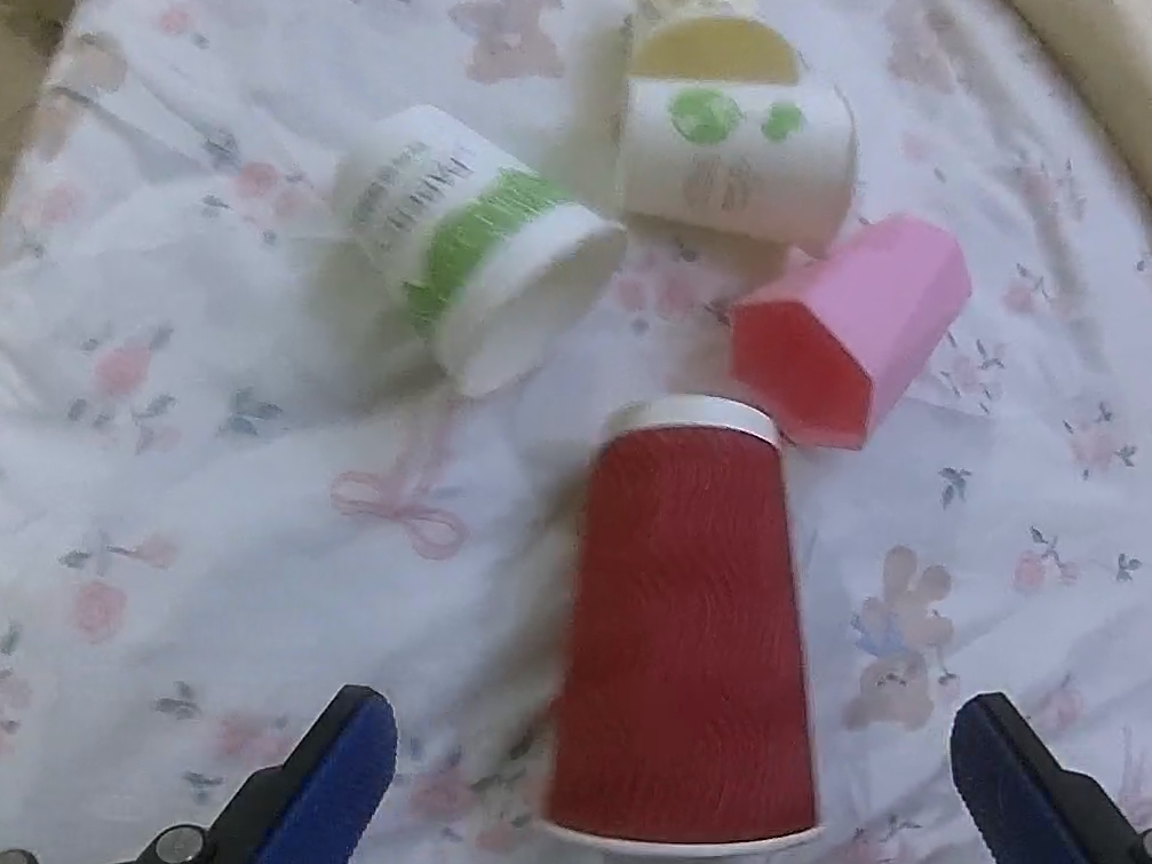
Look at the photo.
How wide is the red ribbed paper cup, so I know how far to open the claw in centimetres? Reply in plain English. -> The estimated width of the red ribbed paper cup is 6.6 cm.
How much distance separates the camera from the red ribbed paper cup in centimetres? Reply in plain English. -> The scene depth at the red ribbed paper cup is 17.3 cm.
